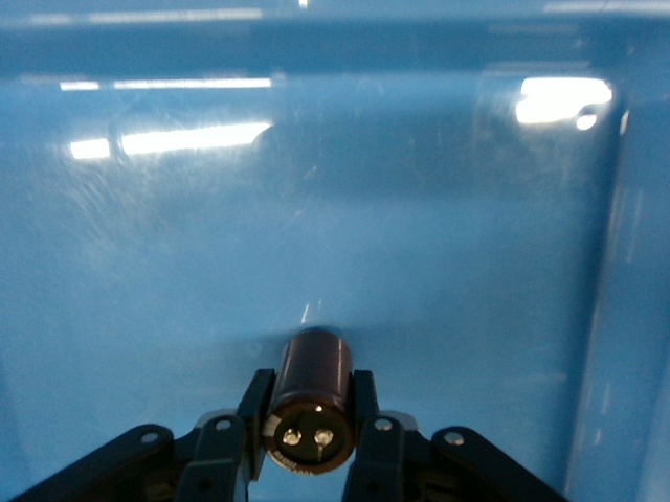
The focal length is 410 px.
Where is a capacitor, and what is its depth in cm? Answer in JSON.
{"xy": [310, 401], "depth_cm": 12.5}
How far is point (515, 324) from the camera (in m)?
0.169
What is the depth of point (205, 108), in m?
0.147
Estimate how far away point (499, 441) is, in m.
0.184
